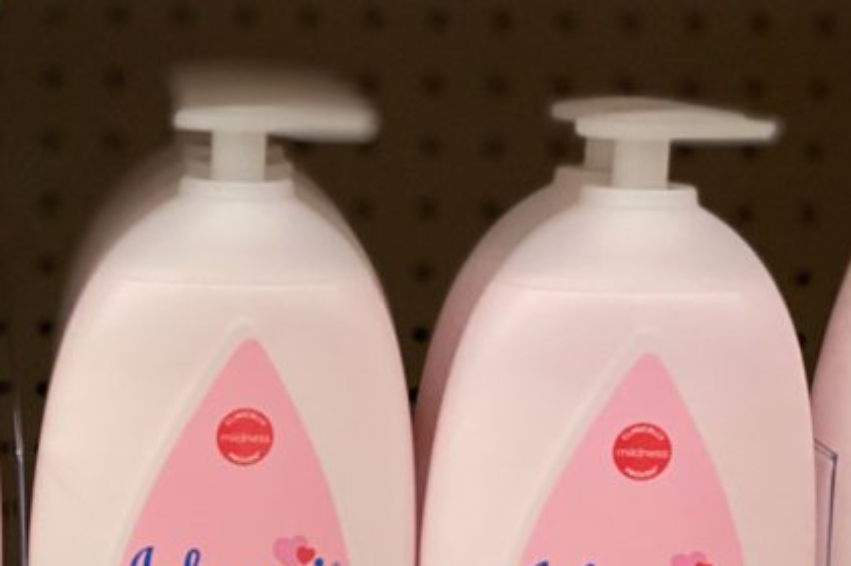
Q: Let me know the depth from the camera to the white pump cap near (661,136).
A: 95.5 cm
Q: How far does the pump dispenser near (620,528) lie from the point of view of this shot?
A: 95.8 cm
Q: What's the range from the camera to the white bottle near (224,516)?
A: 96.4 cm
